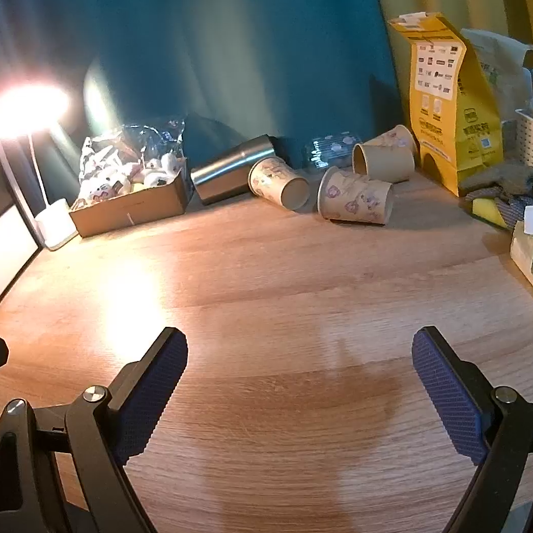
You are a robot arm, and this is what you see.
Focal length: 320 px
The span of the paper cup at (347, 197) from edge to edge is six centimetres.
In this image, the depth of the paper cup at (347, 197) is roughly thirty-eight centimetres.
